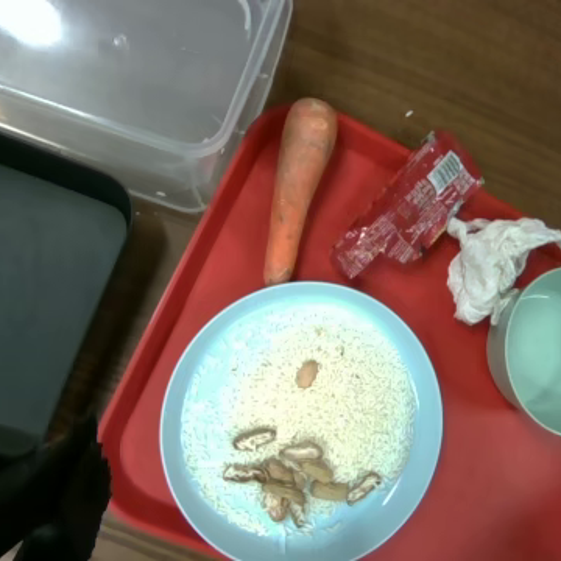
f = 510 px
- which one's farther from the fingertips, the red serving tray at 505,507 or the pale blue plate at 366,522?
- the red serving tray
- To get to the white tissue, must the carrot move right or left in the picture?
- right
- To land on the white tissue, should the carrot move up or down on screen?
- down
